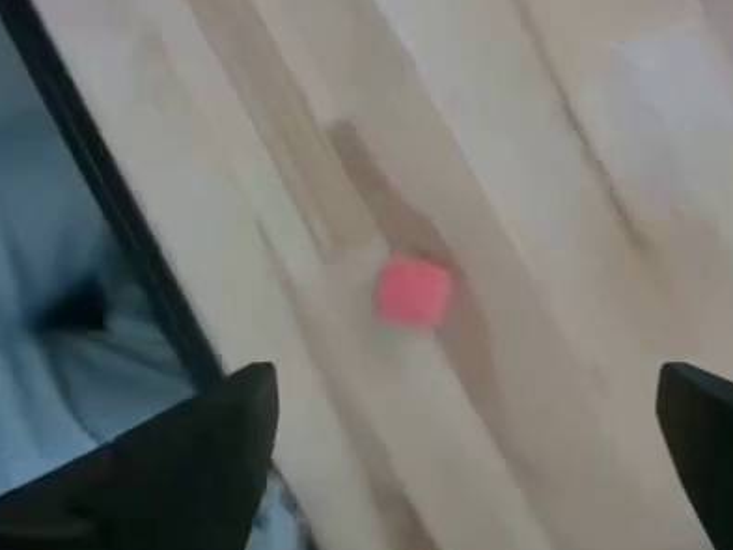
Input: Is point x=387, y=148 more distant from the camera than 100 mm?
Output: Yep.
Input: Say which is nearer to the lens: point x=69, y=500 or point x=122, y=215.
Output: point x=69, y=500
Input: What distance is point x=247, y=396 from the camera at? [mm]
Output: 90
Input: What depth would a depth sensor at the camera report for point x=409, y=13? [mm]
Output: 220
